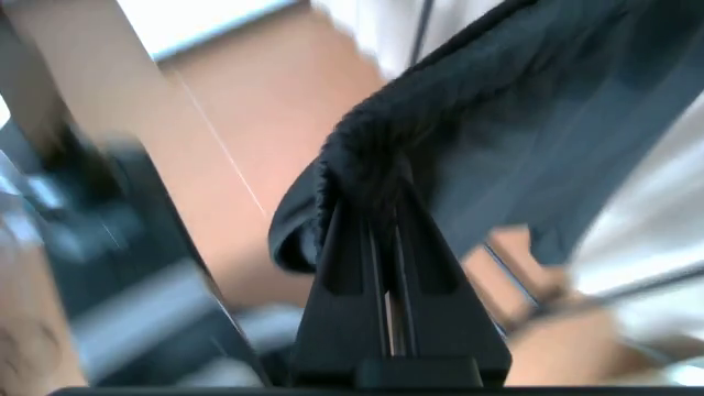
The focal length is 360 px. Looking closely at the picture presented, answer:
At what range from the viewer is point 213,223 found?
4.406ft

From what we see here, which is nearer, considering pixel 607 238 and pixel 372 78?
pixel 607 238

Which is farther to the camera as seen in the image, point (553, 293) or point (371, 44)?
point (371, 44)

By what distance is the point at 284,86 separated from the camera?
1635 mm

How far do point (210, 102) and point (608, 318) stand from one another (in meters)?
1.761

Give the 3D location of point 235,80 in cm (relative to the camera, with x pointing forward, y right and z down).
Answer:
(164.2, -52.2, -54.2)

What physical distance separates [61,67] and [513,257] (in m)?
2.129

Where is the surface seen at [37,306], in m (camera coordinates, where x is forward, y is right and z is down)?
(1.183, -1.040, 0.359)

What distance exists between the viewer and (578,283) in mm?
1206

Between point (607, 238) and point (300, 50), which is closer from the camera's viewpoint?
point (607, 238)

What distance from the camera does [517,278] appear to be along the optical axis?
1272mm

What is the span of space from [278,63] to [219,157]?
0.563 meters

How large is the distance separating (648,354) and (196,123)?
184.8 centimetres

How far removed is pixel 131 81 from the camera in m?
1.627

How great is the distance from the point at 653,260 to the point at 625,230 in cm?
12.6

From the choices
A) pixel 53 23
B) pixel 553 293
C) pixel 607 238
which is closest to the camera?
pixel 607 238

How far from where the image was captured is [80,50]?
1702 mm

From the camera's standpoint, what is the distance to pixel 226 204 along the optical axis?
4.524 ft

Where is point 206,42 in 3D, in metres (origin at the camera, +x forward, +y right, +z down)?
(1.746, -0.703, -0.768)

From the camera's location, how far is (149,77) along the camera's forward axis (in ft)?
5.382

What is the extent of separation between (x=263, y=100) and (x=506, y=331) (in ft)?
4.363

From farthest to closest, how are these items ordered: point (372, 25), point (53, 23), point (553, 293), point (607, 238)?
point (53, 23)
point (372, 25)
point (553, 293)
point (607, 238)

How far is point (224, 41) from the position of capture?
1748 mm
